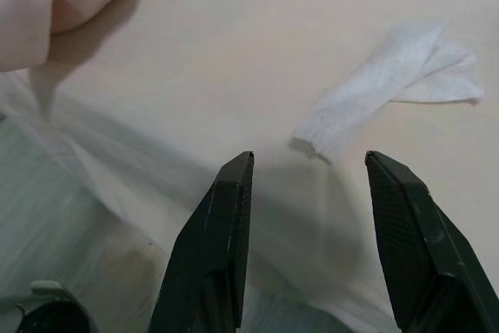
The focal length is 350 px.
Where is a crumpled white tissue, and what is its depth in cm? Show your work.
Position in the image: (387, 86)
Edges: (301, 121), (468, 50)
Size in the image = √((468 − 301)² + (121 − 50)²) = 181 px
True size ≈ 10.3 cm
Depth = focal length × true size / size in the image = 350 × 10.3 / 181 = 19.9 cm
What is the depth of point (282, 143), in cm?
19.3
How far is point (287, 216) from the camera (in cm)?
19.2
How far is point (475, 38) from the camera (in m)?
0.202
